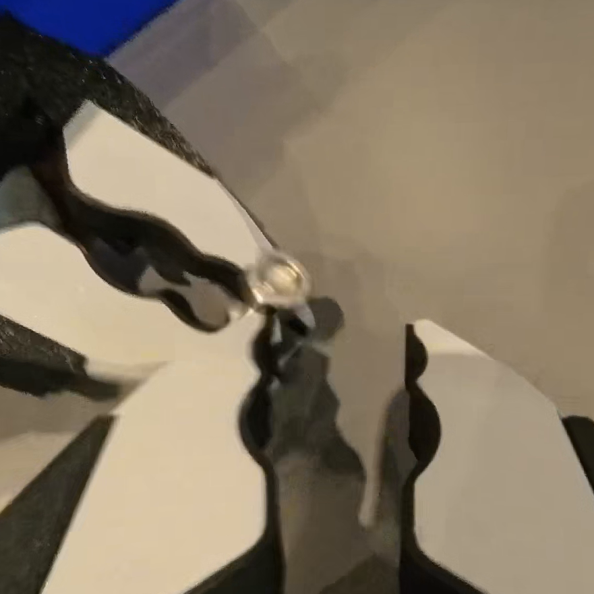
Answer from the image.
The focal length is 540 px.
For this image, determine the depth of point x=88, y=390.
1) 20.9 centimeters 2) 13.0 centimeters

1

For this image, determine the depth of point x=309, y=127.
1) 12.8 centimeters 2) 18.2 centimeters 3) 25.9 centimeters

3

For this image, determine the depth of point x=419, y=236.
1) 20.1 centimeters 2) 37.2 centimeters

1

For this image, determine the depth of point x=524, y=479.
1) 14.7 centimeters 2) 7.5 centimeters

2

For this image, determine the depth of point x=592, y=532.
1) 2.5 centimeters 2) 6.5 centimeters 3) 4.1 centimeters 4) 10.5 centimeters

2

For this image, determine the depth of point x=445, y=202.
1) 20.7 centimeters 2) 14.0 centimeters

1

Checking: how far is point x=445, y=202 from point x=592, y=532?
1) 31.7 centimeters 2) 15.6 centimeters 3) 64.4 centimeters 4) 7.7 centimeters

2

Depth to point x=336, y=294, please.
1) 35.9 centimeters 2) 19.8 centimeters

2

